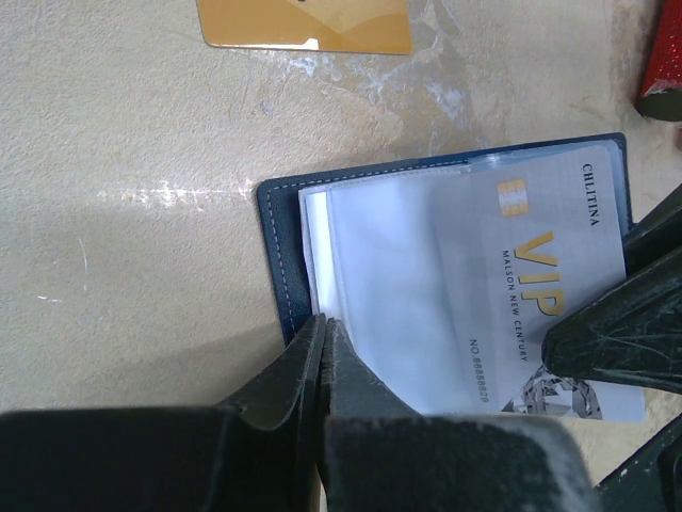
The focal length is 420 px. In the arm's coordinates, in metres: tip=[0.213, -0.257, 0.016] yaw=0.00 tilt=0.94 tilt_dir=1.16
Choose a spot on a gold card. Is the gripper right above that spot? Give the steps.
Gold card: at (325, 26)
Where the gripper would land: (316, 325)
Offset right in the picture ≈ 0.002 m
Offset up in the picture ≈ 0.110 m
Picture right, in the arm's axes = (cos(yaw), sin(yaw)) = (cos(0.00), sin(0.00)) = (1.000, 0.000)
Picture up, in the arm's axes = (-sin(yaw), cos(yaw)) = (0.000, 1.000)
Move = offset right * picture right + offset up * picture up = 0.002 * (1.000, 0.000) + 0.110 * (0.000, 1.000) = (0.002, 0.110) m
Goal = tip + move = (0.213, -0.257) + (0.002, 0.110) = (0.215, -0.147) m
Length of the move = sqrt(0.002^2 + 0.110^2) = 0.110 m
Lined up (within 0.02 m)? 0.110 >= 0.02, so no
